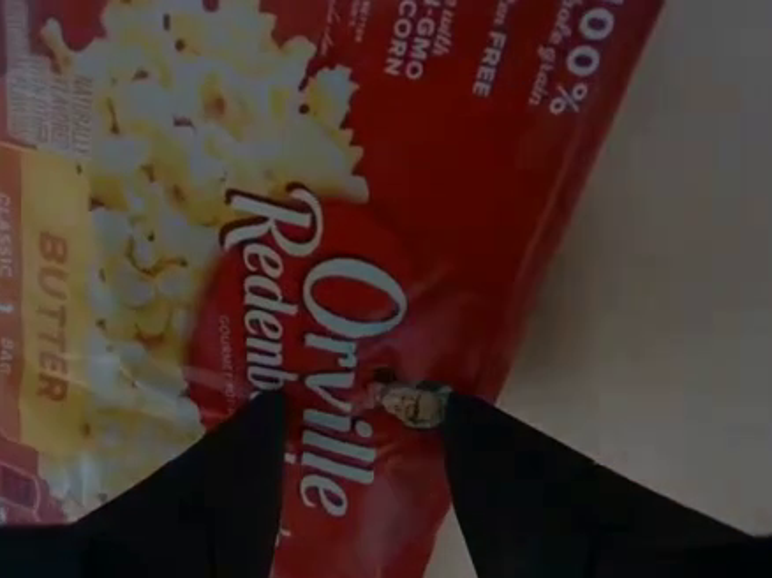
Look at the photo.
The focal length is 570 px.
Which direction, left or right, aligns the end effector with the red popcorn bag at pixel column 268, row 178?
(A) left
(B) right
A

